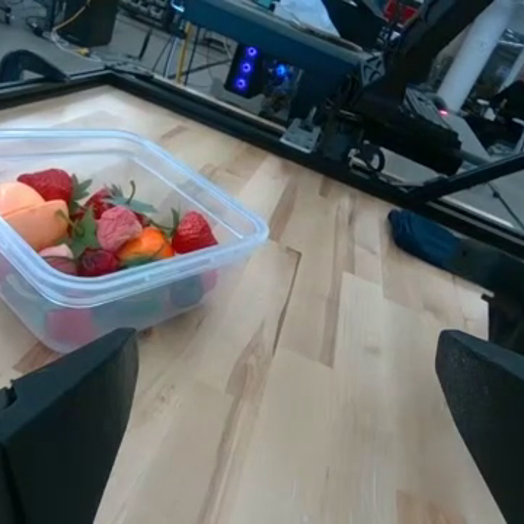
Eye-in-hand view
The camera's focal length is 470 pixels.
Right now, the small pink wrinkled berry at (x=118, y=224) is 23.2cm from the gripper tips.
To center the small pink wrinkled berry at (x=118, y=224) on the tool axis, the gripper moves 9.7cm to the left and 2.6cm down.
